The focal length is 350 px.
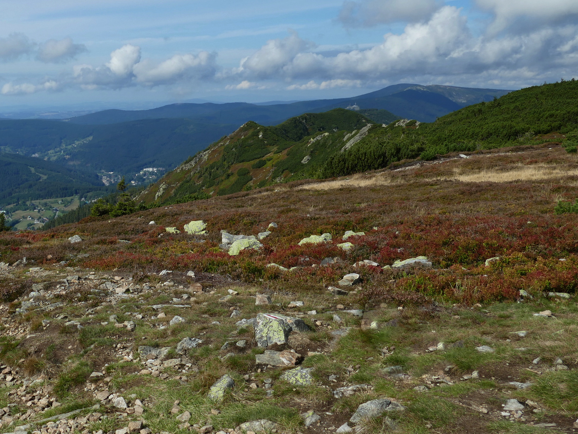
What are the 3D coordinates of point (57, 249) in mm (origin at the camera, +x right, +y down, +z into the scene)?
(-13837, 1914, 20077)

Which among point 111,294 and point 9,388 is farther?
point 111,294

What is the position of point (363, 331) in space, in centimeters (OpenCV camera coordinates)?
(177, 274, 830)

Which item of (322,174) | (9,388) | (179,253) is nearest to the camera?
(9,388)

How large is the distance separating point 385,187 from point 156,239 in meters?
23.7

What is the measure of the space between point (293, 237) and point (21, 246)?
18033 mm

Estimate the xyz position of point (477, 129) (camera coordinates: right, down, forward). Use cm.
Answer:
(4042, -1868, 7591)

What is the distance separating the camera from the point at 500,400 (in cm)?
528

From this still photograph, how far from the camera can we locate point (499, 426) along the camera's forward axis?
4.66 metres

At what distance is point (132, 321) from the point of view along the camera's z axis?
33.2 ft

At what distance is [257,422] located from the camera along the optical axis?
554 cm

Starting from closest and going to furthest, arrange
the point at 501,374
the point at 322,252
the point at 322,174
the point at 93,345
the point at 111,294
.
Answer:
the point at 501,374
the point at 93,345
the point at 111,294
the point at 322,252
the point at 322,174

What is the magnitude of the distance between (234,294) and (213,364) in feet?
15.7

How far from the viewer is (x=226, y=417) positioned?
5.79m

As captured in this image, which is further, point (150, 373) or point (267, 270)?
point (267, 270)

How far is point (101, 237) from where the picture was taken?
23348mm

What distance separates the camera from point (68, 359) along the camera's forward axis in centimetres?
819

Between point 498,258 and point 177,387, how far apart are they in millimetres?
11204

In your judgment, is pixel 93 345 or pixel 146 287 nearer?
pixel 93 345

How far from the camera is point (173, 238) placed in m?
22.2

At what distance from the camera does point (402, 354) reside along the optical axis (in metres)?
7.29

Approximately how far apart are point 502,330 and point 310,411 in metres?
4.84

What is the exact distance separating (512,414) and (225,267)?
1184 cm
